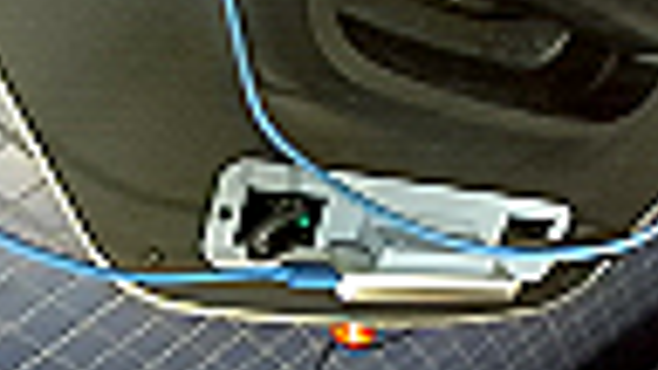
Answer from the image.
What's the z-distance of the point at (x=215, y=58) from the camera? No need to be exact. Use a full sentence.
In camera coordinates, the point at (x=215, y=58) has a depth of 241 mm.
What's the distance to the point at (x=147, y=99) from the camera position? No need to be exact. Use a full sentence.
The range from the camera to the point at (x=147, y=99) is 237 mm.
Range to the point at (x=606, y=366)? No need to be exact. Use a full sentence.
The point at (x=606, y=366) sits 1158 mm from the camera.
